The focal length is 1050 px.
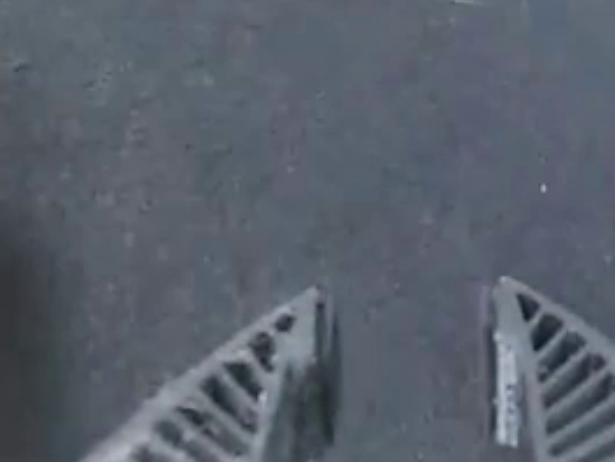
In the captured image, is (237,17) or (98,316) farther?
(237,17)

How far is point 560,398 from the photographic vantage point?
11.3 cm

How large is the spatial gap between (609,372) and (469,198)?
4.72 inches

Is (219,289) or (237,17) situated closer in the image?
(219,289)

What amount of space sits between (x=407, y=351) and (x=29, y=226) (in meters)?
0.086

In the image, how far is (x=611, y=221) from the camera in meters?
0.222

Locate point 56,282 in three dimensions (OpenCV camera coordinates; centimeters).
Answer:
(-5.1, 1.0, 22.6)

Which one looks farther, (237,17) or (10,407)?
(237,17)

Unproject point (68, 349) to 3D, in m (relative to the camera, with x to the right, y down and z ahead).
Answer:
(-0.047, 0.023, 0.217)

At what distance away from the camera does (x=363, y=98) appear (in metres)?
0.245

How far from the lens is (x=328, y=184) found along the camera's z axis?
23.3 cm

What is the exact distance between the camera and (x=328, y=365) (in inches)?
5.10

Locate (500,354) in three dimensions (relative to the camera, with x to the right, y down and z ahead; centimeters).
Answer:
(2.2, 1.4, 12.2)

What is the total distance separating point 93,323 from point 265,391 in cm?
10.9

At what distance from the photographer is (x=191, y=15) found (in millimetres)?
263

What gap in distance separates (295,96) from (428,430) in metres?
0.087

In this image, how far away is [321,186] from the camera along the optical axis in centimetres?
23.3

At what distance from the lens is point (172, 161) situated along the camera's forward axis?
0.240m

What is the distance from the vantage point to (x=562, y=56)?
24.7 cm

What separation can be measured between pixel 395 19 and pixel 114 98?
7.0 cm

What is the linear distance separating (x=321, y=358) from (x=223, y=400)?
0.014m
